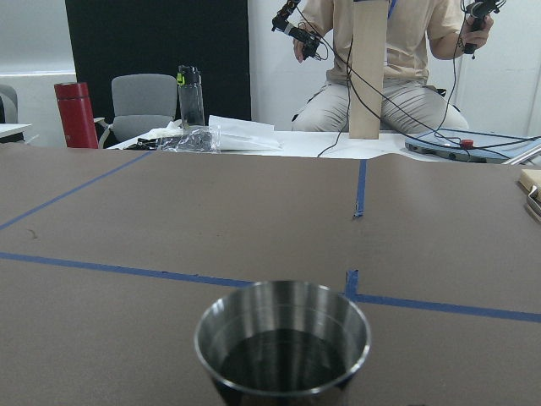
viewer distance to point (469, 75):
230.5 centimetres
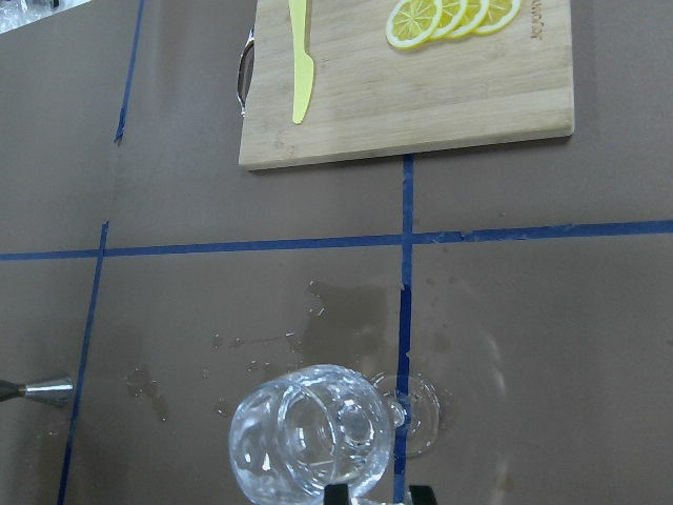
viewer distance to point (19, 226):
70.1 centimetres
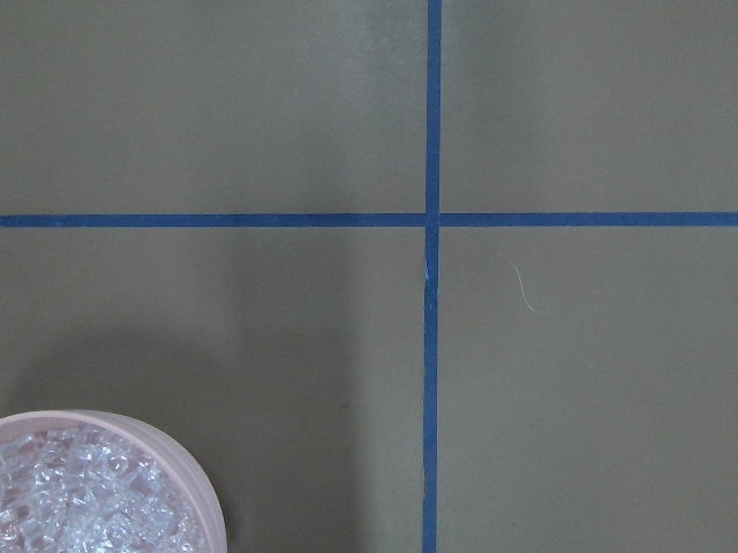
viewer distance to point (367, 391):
39.7 centimetres
